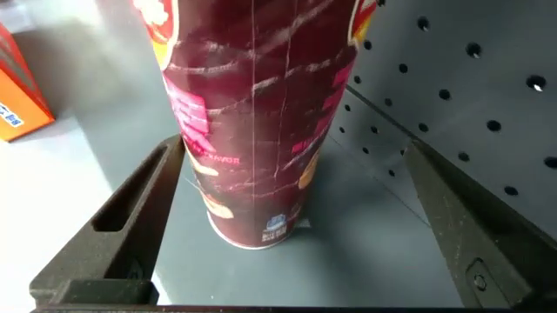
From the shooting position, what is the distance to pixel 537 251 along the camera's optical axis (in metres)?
0.069

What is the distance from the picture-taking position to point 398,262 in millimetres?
199

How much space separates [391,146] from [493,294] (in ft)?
0.406

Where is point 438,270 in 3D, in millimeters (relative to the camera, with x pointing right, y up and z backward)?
(111, -80, -194)

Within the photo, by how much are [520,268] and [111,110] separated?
0.989 ft

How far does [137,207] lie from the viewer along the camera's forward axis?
8.2 centimetres

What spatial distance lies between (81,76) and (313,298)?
0.308 meters

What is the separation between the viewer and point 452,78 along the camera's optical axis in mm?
127

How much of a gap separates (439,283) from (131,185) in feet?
0.658

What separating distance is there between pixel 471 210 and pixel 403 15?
0.094 m

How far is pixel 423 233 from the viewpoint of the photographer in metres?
0.208

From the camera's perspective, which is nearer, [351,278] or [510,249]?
[510,249]

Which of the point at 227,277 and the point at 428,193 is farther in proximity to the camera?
the point at 227,277

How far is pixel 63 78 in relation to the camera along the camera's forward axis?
289 mm

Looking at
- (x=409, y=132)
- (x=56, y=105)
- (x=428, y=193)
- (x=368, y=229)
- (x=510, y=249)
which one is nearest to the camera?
(x=510, y=249)

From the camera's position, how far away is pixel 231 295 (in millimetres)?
189

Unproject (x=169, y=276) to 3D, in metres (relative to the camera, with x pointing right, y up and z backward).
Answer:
(-0.076, -0.085, -0.197)

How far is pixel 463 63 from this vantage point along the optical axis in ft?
0.392

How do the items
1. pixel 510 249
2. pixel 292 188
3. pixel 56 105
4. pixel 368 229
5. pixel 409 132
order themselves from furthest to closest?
pixel 56 105 → pixel 368 229 → pixel 409 132 → pixel 292 188 → pixel 510 249

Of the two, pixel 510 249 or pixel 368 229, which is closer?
pixel 510 249

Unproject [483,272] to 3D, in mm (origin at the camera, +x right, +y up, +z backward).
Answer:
(56, -32, -76)

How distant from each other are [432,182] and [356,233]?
0.121 meters

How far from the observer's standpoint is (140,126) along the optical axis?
25.7 cm
